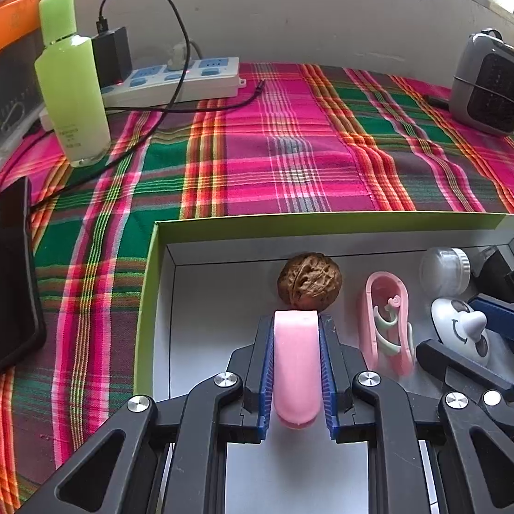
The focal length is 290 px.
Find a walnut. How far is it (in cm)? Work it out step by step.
Position in the image: (309, 284)
Opposite edges: (278, 278), (341, 284)
Apparent size = √((341 - 278)² + (284 - 278)²) = 63 px
Actual size ≈ 2.8 cm
Distance = focal length · actual size / apparent size = 290 · 2.8 / 63 = 12.9 cm
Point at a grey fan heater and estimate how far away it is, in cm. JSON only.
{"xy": [494, 79], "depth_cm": 23.5}
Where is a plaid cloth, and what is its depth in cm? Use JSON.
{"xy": [327, 138], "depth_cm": 22.9}
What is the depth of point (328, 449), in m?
0.100
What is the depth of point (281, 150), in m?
0.204
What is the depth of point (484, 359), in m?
0.110
